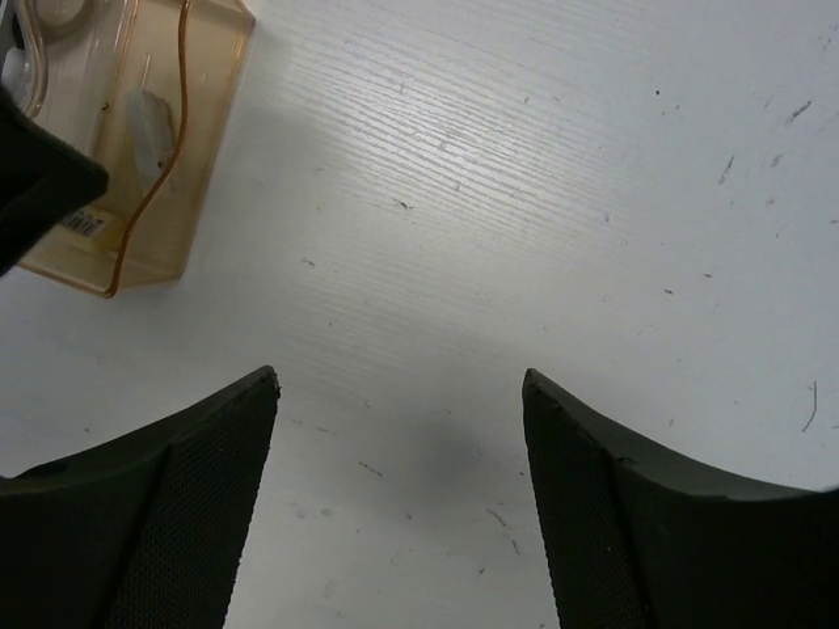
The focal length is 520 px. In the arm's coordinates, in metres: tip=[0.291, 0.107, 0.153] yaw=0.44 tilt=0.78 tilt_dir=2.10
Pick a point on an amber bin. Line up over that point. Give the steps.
Amber bin: pixel (152, 252)
Spot straight below the gripper: (431, 324)
Gap right in the image ≈ -0.162 m
Gap up in the image ≈ 0.040 m
Image right, in the arm's axes = (cos(yaw), sin(yaw)) = (cos(0.44), sin(0.44)) = (0.905, 0.426)
Image up, in the arm's axes = (-sin(yaw), cos(yaw)) = (-0.426, 0.905)
Move = gap right × image right + gap up × image up = -0.162 × (0.905, 0.426) + 0.040 × (-0.426, 0.905) = (-0.164, -0.033) m
Goal = tip + move = (0.291, 0.107) + (-0.164, -0.033) = (0.127, 0.074) m
Distance to move = √((-0.164)² + (-0.033)²) = 0.167 m
Lined up before moving (within 0.02 m)? 0.167 ≥ 0.02, so no
